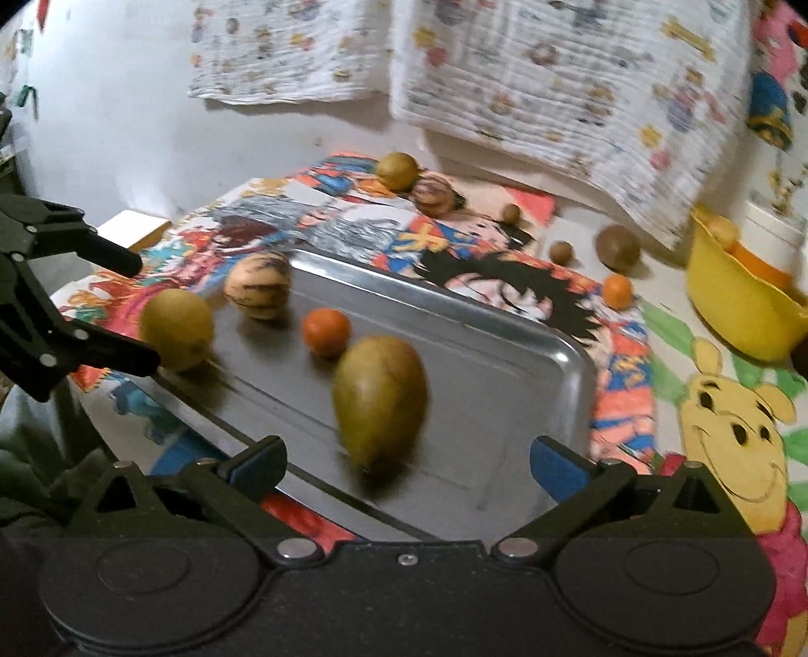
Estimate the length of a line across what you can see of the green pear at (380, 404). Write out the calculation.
True size ≈ 4.8 cm
Opposite edges: (335, 413), (428, 395)
Size in pixels = √((428 - 335)² + (413 - 395)²) = 95 px
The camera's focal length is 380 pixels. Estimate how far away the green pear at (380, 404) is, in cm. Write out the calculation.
Distance = focal length · true size / size in pixels = 380 · 4.8 / 95 = 19.2 cm
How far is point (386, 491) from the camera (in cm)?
18.9
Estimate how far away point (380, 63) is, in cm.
42.5
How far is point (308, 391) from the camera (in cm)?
23.3
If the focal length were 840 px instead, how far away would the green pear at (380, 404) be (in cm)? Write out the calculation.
Distance = focal length · true size / size in pixels = 840 · 4.8 / 95 = 42.4 cm
